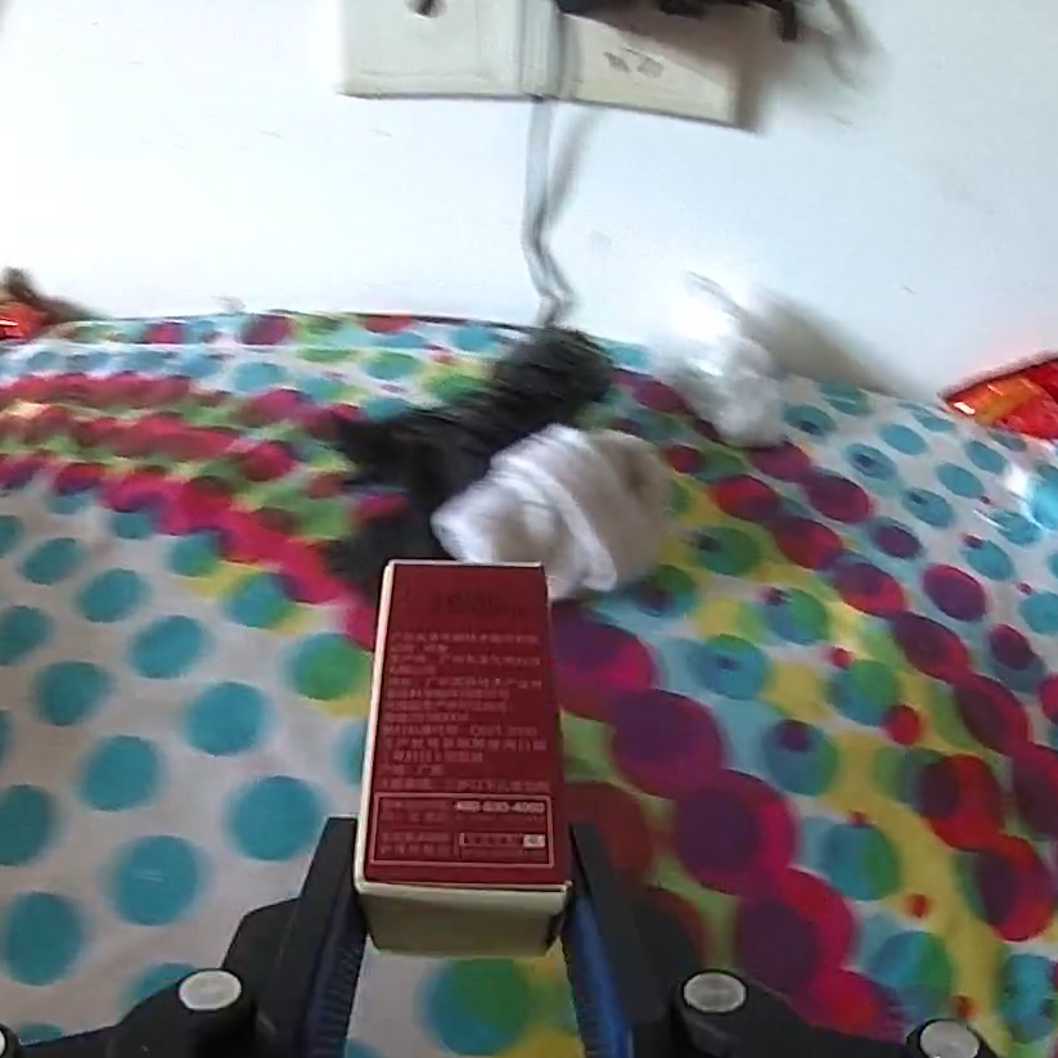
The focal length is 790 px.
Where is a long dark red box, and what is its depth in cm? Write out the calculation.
Location: (468, 734)
Endpoints: (366, 755), (562, 764)
Apparent size = √((562 − 366)² + (764 − 755)²) = 196 px
True size ≈ 2.8 cm
Distance from the camera = focal length × true size ÷ apparent size = 790 × 2.8 ÷ 196 = 11.3 cm
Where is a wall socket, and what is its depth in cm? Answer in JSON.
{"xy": [449, 14], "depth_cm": 25.1}
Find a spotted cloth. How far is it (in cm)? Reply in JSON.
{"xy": [166, 773], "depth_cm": 19.6}
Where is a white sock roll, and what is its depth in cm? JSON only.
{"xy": [558, 509], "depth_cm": 20.9}
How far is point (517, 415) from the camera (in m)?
0.246
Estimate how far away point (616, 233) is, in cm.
31.8
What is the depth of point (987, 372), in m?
0.314
